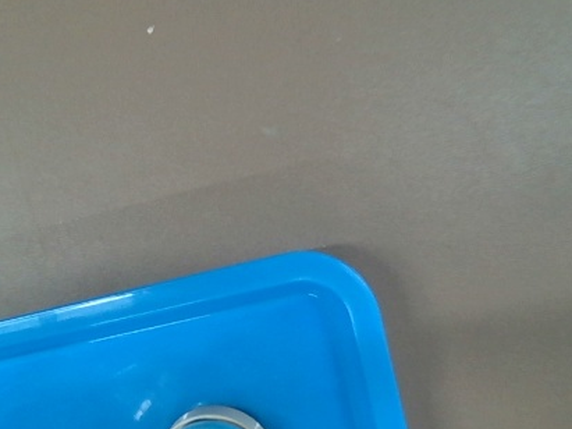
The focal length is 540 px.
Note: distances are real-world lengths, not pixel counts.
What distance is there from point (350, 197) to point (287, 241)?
0.130 ft

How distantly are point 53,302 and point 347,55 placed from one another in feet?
0.679

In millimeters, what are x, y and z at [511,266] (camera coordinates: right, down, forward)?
(114, 27, 273)

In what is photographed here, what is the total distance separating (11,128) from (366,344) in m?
0.222

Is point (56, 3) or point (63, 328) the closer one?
point (63, 328)

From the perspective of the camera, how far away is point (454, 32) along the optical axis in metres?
0.275

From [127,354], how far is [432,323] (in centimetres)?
16.4

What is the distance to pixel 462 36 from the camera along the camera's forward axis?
274mm

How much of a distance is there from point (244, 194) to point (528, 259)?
5.82 inches

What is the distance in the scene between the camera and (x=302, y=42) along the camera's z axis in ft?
0.922

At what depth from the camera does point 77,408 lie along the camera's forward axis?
29.0 centimetres

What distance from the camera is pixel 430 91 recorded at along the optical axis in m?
0.276

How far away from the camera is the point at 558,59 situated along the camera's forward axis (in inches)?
10.65

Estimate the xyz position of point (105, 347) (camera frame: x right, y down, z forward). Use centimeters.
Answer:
(-10.0, 7.3, 28.8)

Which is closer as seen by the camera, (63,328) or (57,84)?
(63,328)

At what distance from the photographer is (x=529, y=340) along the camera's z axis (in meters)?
0.272

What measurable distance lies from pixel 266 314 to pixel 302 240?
0.142 feet

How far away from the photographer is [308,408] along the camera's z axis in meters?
0.279

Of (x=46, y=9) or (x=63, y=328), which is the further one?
(x=46, y=9)

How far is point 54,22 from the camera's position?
11.51 inches

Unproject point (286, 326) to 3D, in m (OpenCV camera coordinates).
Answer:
(0.000, 0.059, 0.280)
